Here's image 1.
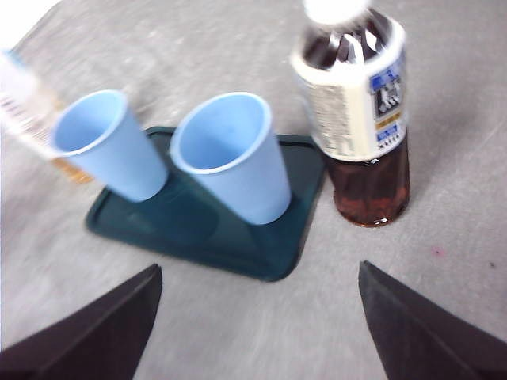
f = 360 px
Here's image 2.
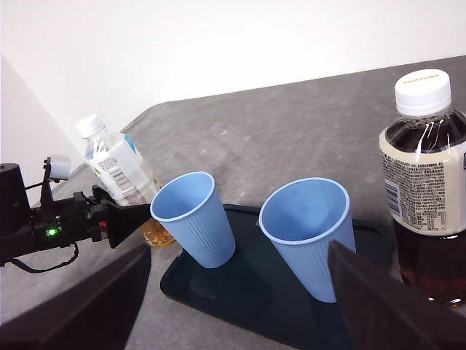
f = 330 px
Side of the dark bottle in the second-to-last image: right.
